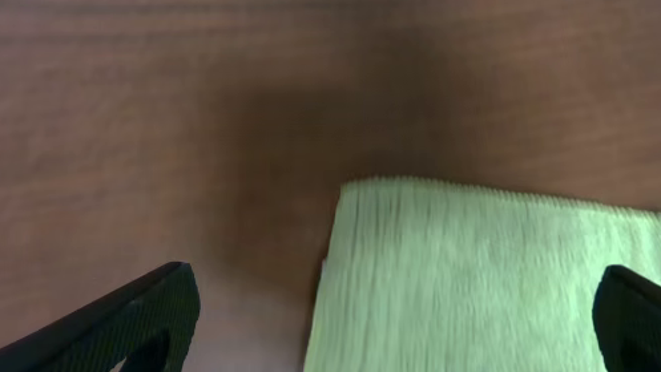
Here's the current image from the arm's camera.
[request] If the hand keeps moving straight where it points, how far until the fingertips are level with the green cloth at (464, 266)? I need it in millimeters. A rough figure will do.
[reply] 67
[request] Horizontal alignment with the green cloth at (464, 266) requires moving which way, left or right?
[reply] right
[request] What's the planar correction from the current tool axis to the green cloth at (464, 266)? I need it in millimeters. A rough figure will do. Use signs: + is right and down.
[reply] 31, 56
